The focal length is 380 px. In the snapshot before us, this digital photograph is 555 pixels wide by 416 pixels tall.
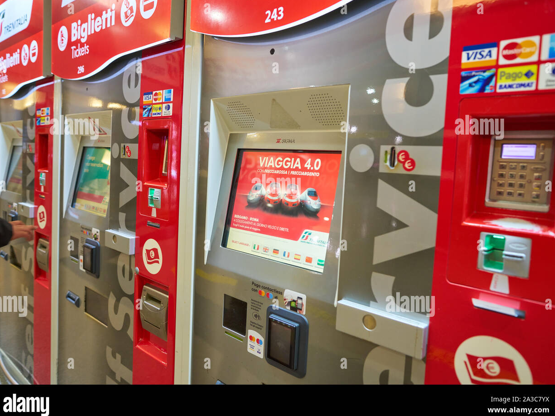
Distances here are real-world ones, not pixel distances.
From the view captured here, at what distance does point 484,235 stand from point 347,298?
20.0 inches

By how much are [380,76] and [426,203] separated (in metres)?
0.45

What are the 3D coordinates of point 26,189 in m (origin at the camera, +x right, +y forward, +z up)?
(-2.34, 3.53, 0.17)

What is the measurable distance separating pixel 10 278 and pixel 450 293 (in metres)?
4.28

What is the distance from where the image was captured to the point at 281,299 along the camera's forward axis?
1.56 meters

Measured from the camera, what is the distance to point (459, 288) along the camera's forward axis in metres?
1.12

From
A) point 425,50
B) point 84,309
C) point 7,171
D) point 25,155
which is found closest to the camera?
point 425,50

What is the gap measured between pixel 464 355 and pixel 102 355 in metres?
2.29

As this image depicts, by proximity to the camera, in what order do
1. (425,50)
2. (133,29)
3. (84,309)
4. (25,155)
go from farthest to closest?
1. (25,155)
2. (84,309)
3. (133,29)
4. (425,50)

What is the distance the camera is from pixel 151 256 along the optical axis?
2.11m

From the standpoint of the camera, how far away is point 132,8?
6.61 ft

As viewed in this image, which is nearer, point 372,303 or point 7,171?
point 372,303

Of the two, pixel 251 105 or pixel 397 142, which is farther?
pixel 251 105

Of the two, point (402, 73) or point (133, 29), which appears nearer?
point (402, 73)

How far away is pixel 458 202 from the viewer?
111 centimetres

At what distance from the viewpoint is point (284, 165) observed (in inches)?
66.4

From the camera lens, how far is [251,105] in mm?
1674

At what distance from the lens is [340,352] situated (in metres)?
1.40

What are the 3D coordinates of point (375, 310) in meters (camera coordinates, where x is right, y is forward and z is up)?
(0.33, 1.27, -0.34)

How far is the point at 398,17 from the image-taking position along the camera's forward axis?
3.96ft

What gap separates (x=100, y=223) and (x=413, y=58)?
216cm

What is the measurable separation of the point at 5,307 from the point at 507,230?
460cm

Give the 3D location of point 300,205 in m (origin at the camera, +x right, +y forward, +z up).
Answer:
(0.10, 1.61, 0.01)
